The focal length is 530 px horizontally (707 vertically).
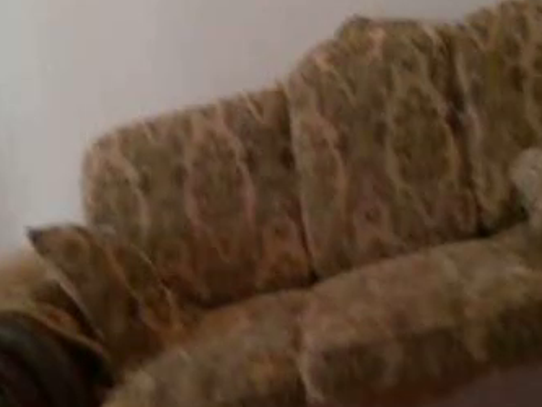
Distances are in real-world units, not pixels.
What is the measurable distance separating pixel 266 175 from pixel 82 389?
0.77 metres

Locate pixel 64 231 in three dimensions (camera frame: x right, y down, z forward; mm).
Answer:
(-530, 58, 1376)

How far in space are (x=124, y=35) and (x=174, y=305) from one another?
90.6cm

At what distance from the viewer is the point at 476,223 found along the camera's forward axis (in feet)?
5.24

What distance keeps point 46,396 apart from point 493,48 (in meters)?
1.46

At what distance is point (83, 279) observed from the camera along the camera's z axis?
1.36 meters

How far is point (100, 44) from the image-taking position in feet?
6.87

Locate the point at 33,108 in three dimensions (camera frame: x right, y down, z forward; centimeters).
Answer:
(-93.0, -27.3, 214.3)

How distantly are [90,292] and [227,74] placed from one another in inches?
36.06

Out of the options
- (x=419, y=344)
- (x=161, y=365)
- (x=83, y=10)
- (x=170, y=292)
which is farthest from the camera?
(x=83, y=10)

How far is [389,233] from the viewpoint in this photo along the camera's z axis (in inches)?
64.16

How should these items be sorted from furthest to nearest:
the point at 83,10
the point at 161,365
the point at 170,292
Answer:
1. the point at 83,10
2. the point at 170,292
3. the point at 161,365

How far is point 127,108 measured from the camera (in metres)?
2.09

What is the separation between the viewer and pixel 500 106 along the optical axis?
1.61 metres

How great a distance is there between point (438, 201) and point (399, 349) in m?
0.64

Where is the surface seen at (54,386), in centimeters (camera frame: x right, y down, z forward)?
(-51.7, 33.0, 125.0)

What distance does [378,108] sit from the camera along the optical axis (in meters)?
1.69

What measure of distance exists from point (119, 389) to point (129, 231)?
1.937 ft

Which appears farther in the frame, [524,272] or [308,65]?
[308,65]

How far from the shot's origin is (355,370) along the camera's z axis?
1.09 m

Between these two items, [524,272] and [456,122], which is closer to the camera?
[524,272]

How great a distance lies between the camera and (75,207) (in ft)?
7.04

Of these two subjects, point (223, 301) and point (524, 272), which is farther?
point (223, 301)
